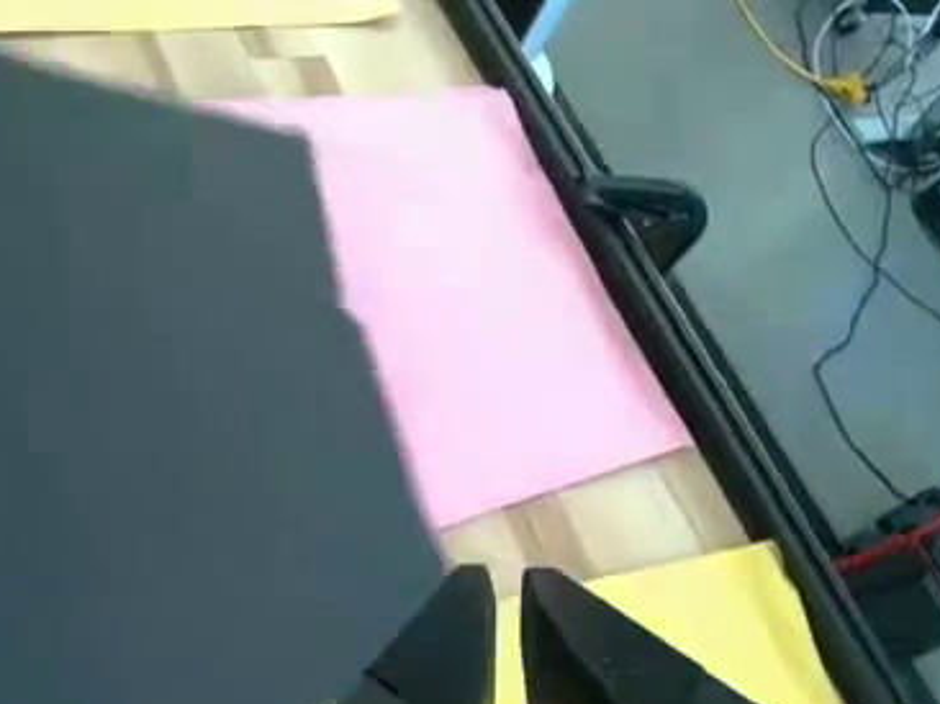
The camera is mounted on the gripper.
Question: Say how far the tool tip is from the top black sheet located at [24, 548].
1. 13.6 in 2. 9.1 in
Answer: 2. 9.1 in

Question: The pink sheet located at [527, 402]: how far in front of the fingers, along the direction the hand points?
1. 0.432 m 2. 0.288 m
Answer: 2. 0.288 m

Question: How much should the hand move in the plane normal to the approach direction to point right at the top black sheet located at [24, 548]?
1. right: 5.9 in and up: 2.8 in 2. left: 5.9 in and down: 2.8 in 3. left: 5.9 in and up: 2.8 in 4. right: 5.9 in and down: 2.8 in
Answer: 2. left: 5.9 in and down: 2.8 in

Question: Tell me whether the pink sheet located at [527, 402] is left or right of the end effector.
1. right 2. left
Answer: 1. right

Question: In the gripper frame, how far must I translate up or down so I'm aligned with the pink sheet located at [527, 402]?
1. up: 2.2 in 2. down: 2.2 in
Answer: 2. down: 2.2 in

